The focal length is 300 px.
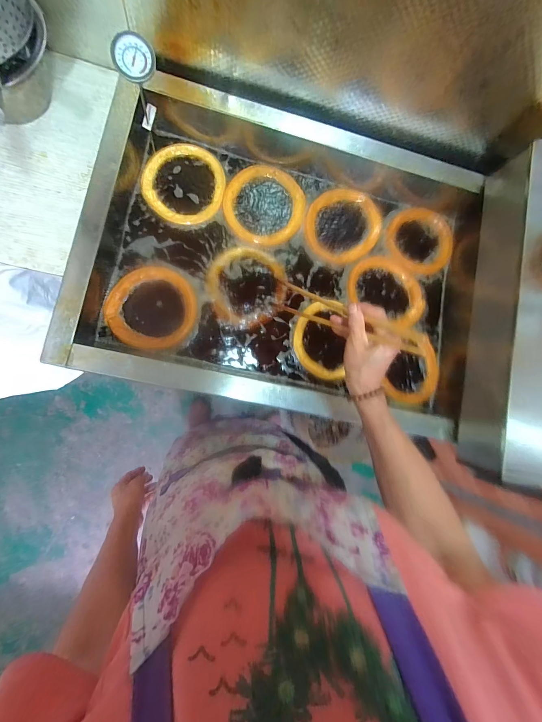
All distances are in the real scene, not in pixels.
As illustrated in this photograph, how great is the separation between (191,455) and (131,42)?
0.604 metres

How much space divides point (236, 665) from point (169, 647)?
0.045 metres

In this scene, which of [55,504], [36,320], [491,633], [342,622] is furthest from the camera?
[55,504]

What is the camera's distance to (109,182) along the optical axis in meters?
0.513

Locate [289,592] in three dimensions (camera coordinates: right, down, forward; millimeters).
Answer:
(13, 161, 223)

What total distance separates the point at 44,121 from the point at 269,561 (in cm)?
82.8

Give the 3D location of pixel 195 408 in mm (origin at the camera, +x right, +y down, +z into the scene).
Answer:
(-316, 188, 1276)

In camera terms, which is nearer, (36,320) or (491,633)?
(491,633)

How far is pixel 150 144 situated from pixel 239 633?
804 millimetres

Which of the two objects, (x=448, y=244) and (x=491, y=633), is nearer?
(x=491, y=633)

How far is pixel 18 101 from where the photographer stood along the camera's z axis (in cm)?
48.8

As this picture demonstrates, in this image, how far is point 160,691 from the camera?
7.05 inches

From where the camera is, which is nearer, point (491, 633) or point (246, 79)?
point (491, 633)

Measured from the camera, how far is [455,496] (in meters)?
1.266

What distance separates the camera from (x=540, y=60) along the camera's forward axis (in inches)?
18.44

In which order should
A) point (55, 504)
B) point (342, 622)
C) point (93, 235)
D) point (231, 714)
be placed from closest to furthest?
1. point (231, 714)
2. point (342, 622)
3. point (93, 235)
4. point (55, 504)

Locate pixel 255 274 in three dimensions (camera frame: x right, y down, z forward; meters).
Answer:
(-0.034, -0.190, 0.641)

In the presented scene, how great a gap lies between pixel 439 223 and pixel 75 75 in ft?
2.787

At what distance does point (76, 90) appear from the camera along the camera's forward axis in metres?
0.576

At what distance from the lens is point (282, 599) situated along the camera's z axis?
218mm

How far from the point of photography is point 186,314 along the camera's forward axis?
24.34 inches

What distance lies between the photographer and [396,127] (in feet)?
1.968

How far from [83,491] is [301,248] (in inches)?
48.18
